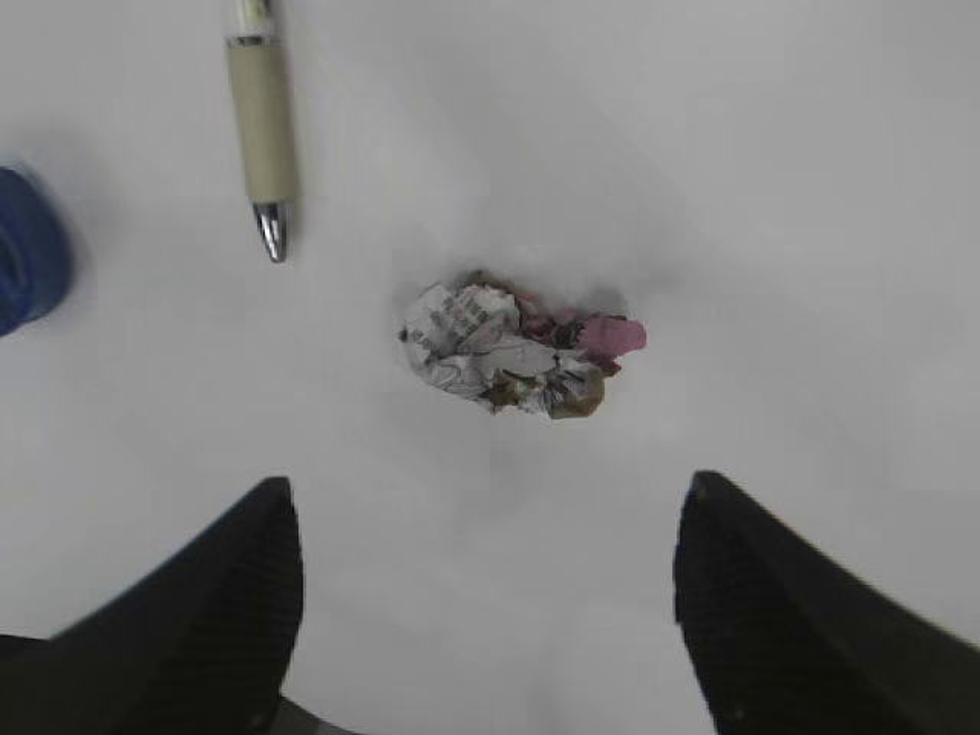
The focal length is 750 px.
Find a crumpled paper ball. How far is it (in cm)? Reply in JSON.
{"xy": [515, 348], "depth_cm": 19.3}
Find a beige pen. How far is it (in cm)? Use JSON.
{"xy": [258, 132], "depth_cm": 18.6}
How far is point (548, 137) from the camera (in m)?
0.20
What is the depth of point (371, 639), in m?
0.24
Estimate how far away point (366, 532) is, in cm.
22.8
